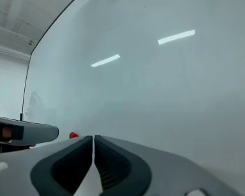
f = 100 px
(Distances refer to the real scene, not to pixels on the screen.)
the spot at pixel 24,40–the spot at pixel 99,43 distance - 353.3 cm
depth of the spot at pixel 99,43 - 18.3 cm
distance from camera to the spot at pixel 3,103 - 141.6 cm
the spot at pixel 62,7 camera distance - 148.1 cm
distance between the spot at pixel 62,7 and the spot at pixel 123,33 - 288.8 cm
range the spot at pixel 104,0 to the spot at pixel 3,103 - 354.3 cm
